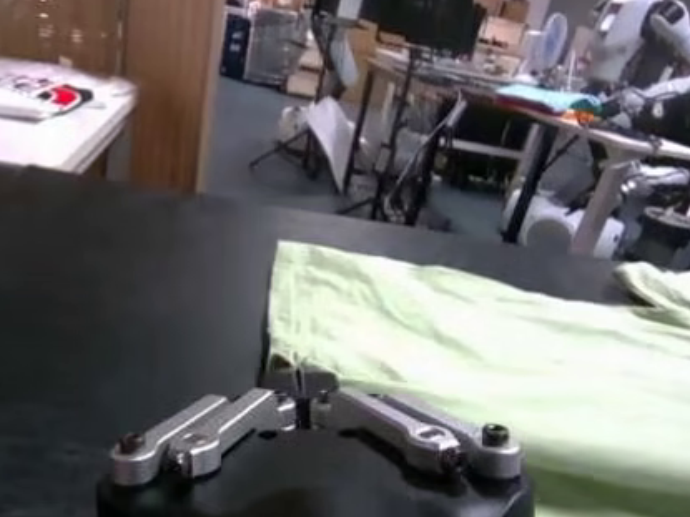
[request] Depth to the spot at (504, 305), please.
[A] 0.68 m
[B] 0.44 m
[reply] [B] 0.44 m
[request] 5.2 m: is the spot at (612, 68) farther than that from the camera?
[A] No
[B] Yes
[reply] [A] No
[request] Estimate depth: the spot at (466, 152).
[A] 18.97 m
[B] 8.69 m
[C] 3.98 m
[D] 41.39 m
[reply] [C] 3.98 m
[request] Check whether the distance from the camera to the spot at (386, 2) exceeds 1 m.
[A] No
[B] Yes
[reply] [B] Yes
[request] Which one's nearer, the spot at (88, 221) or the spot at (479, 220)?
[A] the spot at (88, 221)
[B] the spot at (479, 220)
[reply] [A] the spot at (88, 221)
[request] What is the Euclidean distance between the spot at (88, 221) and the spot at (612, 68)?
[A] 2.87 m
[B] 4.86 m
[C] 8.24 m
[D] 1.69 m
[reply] [A] 2.87 m
